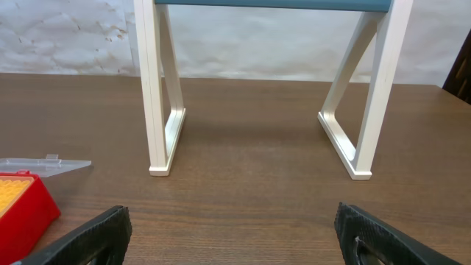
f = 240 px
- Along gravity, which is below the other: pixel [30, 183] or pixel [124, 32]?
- Of pixel [30, 183] and pixel [124, 32], pixel [30, 183] is lower.
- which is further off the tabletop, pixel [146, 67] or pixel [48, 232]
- Of pixel [146, 67] and pixel [48, 232], pixel [146, 67] is higher.
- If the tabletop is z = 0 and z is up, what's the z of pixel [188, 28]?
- Measured up from the tabletop, pixel [188, 28] is at 11.7cm.
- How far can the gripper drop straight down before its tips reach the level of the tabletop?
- The tool tip's height over the tabletop is 16.9cm.
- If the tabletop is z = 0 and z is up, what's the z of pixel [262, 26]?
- Pixel [262, 26] is 12.6cm above the tabletop.
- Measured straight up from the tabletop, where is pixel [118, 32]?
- Relative to the tabletop, the height of pixel [118, 32] is 10.6cm.
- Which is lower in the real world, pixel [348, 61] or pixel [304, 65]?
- Of pixel [348, 61] and pixel [304, 65], pixel [304, 65] is lower.
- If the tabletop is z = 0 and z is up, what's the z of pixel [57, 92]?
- Pixel [57, 92] is 0.0cm above the tabletop.
